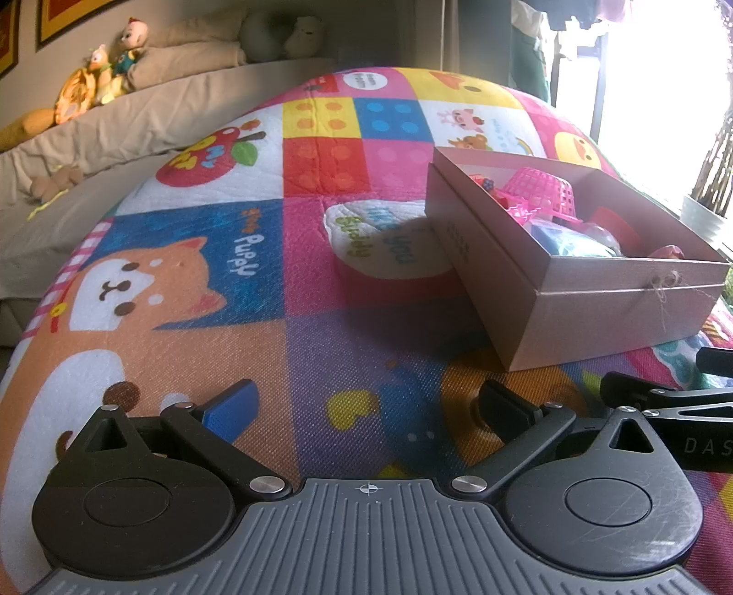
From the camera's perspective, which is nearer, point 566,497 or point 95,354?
point 566,497

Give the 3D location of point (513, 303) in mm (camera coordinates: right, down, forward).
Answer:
(70, 0, 154)

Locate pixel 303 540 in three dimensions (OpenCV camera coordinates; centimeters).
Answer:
(-1.1, 3.9, 4.6)

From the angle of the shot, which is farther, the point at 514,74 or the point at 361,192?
the point at 514,74

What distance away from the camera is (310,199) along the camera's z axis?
0.346 m

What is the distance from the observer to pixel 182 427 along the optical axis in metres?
0.077

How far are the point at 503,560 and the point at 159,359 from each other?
188mm

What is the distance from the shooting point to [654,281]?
135 mm

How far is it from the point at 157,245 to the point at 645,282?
0.366 metres

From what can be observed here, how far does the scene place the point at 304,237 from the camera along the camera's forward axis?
0.280 m

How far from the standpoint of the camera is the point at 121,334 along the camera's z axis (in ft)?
0.574

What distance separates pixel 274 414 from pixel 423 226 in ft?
0.705

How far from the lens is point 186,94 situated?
0.904 m

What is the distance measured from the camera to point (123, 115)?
88.6cm

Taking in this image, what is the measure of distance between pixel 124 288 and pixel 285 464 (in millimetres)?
189

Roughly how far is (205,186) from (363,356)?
0.926 feet

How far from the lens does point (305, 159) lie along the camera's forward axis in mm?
368

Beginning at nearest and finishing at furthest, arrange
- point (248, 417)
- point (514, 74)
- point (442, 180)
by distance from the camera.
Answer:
point (248, 417) → point (442, 180) → point (514, 74)

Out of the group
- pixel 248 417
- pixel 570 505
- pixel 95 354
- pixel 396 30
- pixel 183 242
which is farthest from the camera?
pixel 396 30

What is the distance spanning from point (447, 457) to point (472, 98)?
0.540 meters

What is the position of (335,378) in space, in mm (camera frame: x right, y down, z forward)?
(-16, 37, 163)

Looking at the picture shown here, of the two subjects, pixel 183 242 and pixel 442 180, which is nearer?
pixel 442 180

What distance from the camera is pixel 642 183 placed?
1.761 m
